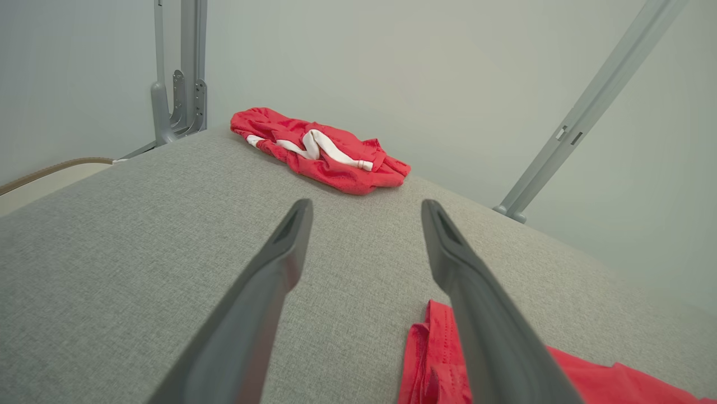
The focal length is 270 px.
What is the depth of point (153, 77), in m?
0.61
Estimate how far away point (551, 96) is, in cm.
57.3
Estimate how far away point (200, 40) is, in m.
0.68
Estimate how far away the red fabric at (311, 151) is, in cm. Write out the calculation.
Actual size ~ 24.2 cm
Endpoints: (231, 129), (403, 178)
Size in pixels = sqrt((403 - 231)**2 + (178 - 129)**2) = 179 px
Depth = focal length * actual size / size in pixels = 270 * 24.2 / 179 = 36.5 cm
